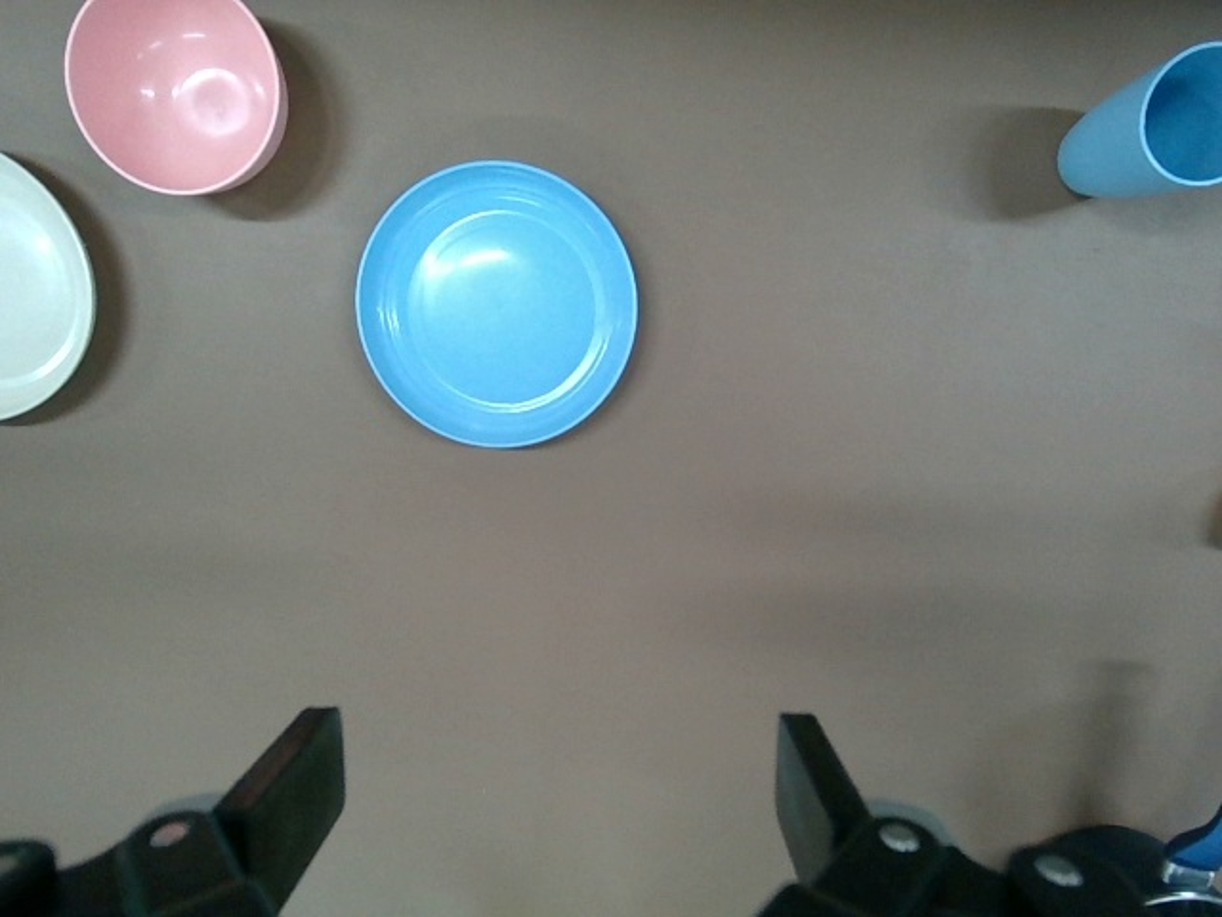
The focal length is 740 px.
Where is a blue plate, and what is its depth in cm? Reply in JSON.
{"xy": [493, 281], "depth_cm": 53.3}
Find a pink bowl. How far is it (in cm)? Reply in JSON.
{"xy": [176, 81], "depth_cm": 50.1}
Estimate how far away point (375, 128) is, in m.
0.522
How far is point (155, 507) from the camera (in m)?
0.568
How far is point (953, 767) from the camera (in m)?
0.605
